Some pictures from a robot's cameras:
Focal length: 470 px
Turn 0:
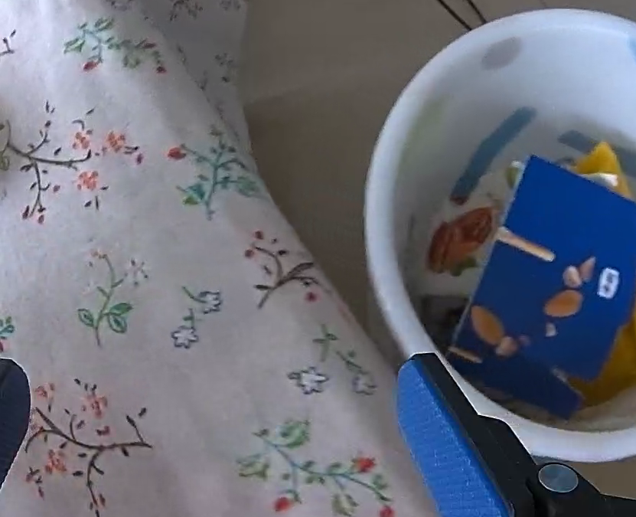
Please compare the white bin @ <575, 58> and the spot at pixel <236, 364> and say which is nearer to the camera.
the spot at pixel <236, 364>
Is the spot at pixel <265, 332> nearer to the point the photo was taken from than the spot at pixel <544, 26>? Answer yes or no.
yes
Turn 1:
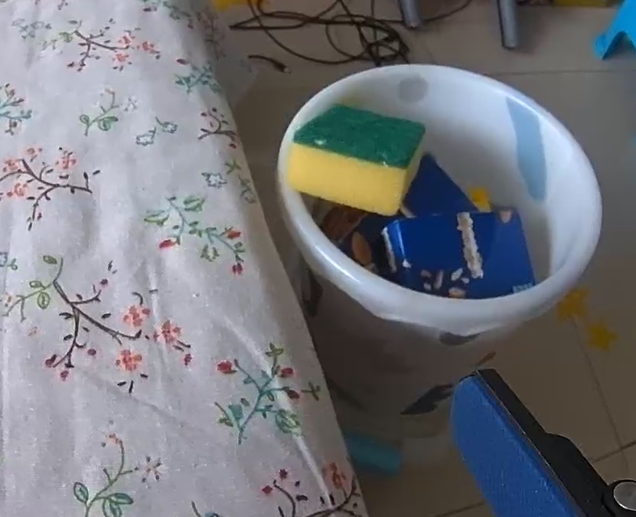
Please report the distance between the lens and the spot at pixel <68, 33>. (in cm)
approx. 30.4 centimetres
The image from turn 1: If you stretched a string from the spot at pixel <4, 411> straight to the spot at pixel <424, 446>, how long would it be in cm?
approx. 31.8 centimetres
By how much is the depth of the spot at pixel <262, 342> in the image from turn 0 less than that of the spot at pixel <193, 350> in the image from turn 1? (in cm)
4.3 centimetres
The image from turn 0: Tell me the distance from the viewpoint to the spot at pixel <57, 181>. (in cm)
approx. 19.2 centimetres
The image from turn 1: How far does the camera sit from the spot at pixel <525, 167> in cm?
approx. 35.2 centimetres
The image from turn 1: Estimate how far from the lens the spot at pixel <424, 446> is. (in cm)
approx. 39.8 centimetres
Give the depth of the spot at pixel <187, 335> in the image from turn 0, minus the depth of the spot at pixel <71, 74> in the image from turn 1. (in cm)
-10.4 centimetres
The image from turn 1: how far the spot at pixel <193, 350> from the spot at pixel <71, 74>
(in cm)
approx. 19.5 centimetres
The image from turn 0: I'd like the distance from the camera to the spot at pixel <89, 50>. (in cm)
approx. 20.3 centimetres
